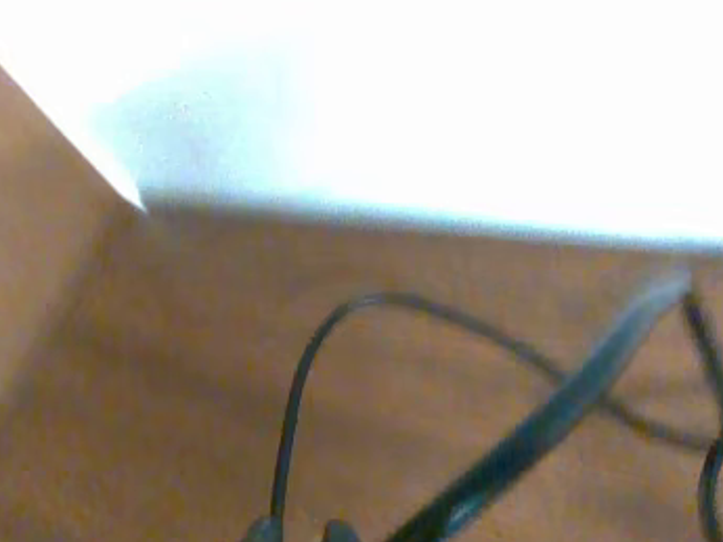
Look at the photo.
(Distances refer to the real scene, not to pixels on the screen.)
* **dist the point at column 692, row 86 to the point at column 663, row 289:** 0.074 meters
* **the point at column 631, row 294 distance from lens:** 0.235 meters
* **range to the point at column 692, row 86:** 0.180 meters
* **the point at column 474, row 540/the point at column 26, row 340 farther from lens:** the point at column 26, row 340
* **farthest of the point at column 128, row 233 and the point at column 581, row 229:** the point at column 128, row 233
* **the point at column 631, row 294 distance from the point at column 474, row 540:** 0.098 meters
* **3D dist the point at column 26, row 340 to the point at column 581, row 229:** 0.246 meters
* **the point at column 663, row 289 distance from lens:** 0.229 meters
